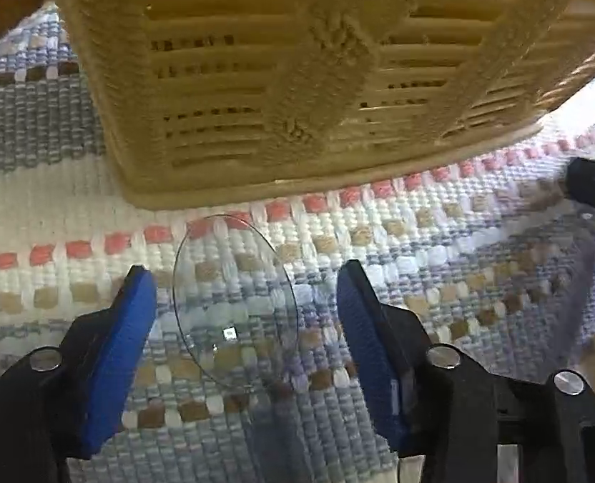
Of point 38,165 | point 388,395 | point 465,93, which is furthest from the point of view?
point 38,165

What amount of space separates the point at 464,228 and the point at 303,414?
8.2 cm

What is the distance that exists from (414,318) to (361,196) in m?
0.057

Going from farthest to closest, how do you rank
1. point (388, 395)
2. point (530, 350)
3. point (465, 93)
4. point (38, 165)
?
point (530, 350) → point (38, 165) → point (465, 93) → point (388, 395)

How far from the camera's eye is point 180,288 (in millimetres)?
122

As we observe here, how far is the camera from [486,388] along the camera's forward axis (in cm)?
7.2

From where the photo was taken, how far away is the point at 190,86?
7.1 cm

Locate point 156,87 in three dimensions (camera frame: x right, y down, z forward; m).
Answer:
(-0.024, -0.026, 0.069)

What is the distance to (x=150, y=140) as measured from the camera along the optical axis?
8.8cm

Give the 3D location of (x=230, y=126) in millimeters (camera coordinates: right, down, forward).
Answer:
(-14, -24, 90)

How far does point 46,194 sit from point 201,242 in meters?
0.051

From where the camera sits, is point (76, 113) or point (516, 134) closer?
point (76, 113)

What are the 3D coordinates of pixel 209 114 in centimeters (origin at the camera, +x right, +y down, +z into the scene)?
(-1.7, -2.5, 8.3)

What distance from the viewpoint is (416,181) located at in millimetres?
147

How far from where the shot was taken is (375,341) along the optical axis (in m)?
0.091

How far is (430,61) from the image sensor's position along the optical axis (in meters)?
0.080

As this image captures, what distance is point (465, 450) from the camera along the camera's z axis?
0.060 m

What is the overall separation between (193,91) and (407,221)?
0.091m

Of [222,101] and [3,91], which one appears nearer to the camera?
[222,101]

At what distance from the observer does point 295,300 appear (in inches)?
5.05

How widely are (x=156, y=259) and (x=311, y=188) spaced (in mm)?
51

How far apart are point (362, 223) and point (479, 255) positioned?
0.045 meters

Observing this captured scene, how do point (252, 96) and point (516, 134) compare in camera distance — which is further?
point (516, 134)
